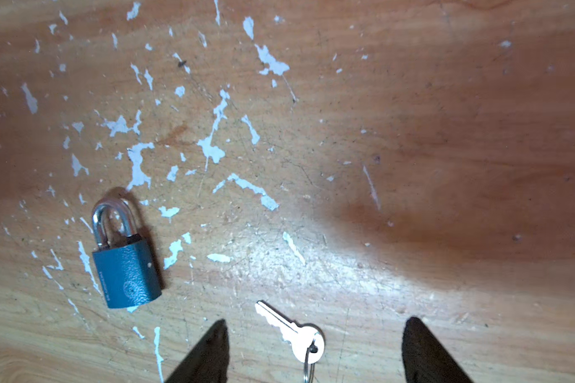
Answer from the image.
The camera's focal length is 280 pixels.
[request] In a copy of this image mirrored top-to-bottom, is the dark padlock located at (x=124, y=266) to the right or left of the silver key located at (x=304, y=336)?
[reply] Left
[request] Which direction, left or right, do you sweep the dark padlock located at (x=124, y=266) to get it closer to the gripper, as the camera sees it?
[reply] Right
